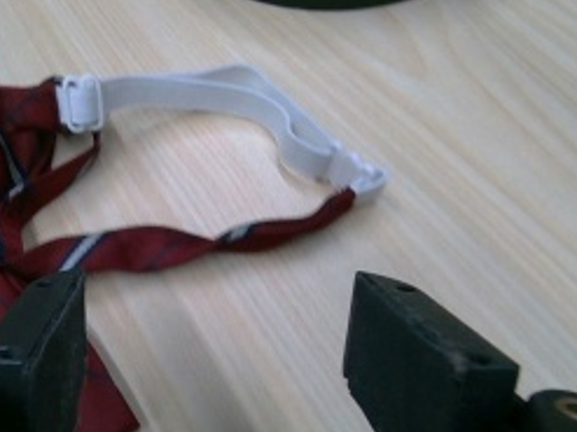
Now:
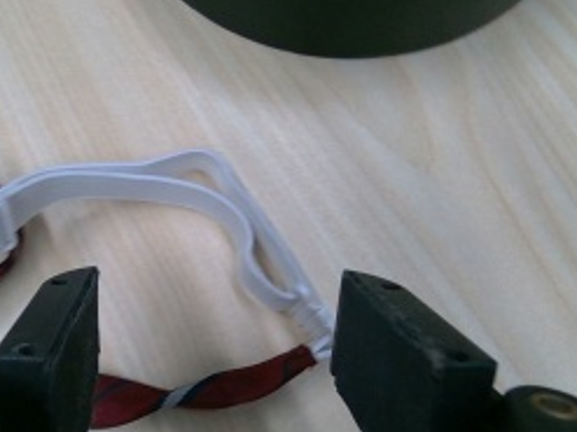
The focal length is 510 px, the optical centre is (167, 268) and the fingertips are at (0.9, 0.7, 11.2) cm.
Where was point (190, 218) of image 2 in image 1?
[235, 122]
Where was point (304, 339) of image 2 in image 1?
[344, 184]
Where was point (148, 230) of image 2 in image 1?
[202, 132]
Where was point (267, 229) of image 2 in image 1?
[300, 115]
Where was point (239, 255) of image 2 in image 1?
[280, 139]
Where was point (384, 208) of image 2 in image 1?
[392, 105]
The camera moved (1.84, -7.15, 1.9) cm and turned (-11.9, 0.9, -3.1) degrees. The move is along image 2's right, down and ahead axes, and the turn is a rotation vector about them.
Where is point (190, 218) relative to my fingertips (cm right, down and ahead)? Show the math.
In image 1: (235, 122)
Lens distortion: small
With the camera's turn undone = (235, 122) rotated by (11.9, -0.9, 3.1) degrees = (244, 3)
Shift in y = 3 − 218 = -215 px
Pixels from centre = 3 − 268 = -265 px
Depth = (focal length × move down − pixels from centre × move ahead) / shift = (510 × (-7.15) − (-265) × 1.9) / (-215) = (-3646.5 − (-503.5)) / (-215) = -3143 / (-215) = 14.6 cm
Right of the camera = (x − centre x) × depth / focal length = (190 − 167) × 14.6 / 510 = 0.7 cm
Down from the camera = (y − centre y) × depth / focal length = (218 − 268) × 14.6 / 510 = -1.4 cm
Offset = (right, down, depth) − fingertips = (0.7, -1.4, 14.6) − (0.9, 0.7, 11.2) = (-0.2, -2.1, 3.4) cm
Between the fingers? no
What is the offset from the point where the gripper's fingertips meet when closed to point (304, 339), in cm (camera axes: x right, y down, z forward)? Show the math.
In image 1: (344, 184)
Lens distortion: small
With the camera's turn undone = (344, 184) rotated by (11.9, -0.9, 3.1) degrees = (352, 81)
Shift in y = 81 − 339 = -258 px
Pixels from centre = 81 − 268 = -187 px
Depth = (focal length × move down − pixels from centre × move ahead) / shift = (510 × (-7.15) − (-187) × 1.9) / (-258) = (-3646.5 − (-355.3)) / (-258) = -3291.2 / (-258) = 12.8 cm
Right of the camera = (x − centre x) × depth / focal length = (304 − 167) × 12.8 / 510 = 3.4 cm
Down from the camera = (y − centre y) × depth / focal length = (339 − 268) × 12.8 / 510 = 1.8 cm
Offset = (right, down, depth) − fingertips = (3.4, 1.8, 12.8) − (0.9, 0.7, 11.2) = (2.5, 1.1, 1.6) cm
Between the fingers? maybe
